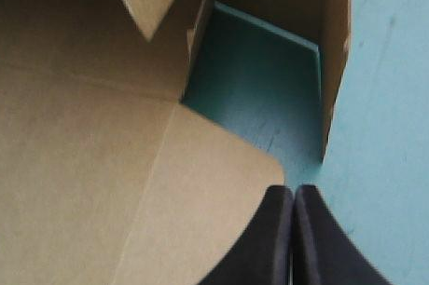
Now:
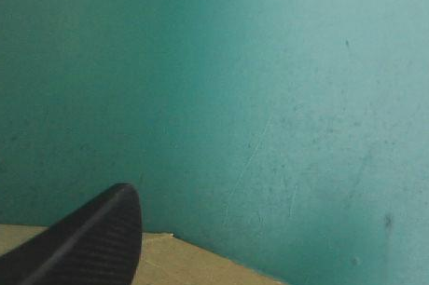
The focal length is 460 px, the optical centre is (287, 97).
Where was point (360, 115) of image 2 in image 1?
out of view
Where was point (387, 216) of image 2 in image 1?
[394, 13]
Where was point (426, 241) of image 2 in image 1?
[423, 33]
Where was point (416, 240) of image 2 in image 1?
[415, 31]
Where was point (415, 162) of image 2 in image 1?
out of view
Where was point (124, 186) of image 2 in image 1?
on the gripper
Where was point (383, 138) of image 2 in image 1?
out of view
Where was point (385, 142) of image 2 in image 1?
out of view
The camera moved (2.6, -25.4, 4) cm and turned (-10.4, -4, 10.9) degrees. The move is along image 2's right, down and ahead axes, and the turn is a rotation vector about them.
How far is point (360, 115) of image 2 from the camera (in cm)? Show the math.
Match in image 1: out of view, so can't triangulate
Depth by eye ~ 36.6 cm
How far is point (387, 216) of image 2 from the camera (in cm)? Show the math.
Match in image 1: (394, 13)
Lens distortion: small
Without the rotation = (394, 13) rotated by (10.4, 4, -10.9) degrees = (408, -103)
Shift in y = -103 - 216 = -319 px
Pixels from centre = -103 - 97 = -200 px
Depth = (focal length * move down - pixels from centre * move ahead) / shift = (460 * (-25.4) - (-200) * 4) / (-319) = (-11684 - (-800)) / (-319) = -10884 / (-319) = 34.1 cm
